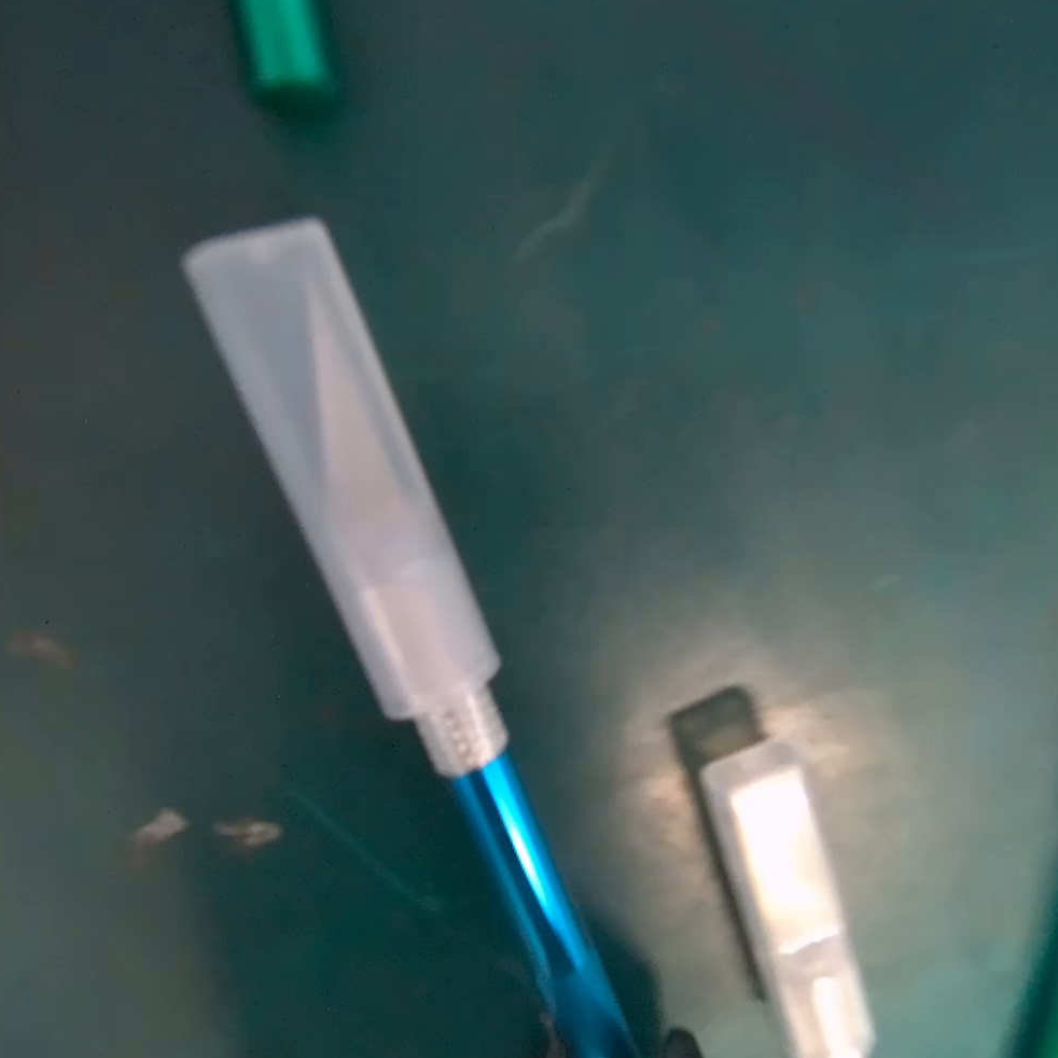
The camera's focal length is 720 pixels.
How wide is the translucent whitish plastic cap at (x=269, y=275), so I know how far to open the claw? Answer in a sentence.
Measured across, the translucent whitish plastic cap at (x=269, y=275) comes to 0.5 inches.
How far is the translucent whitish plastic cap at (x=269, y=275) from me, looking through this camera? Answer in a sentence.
In camera coordinates, the translucent whitish plastic cap at (x=269, y=275) has a depth of 2.6 inches.
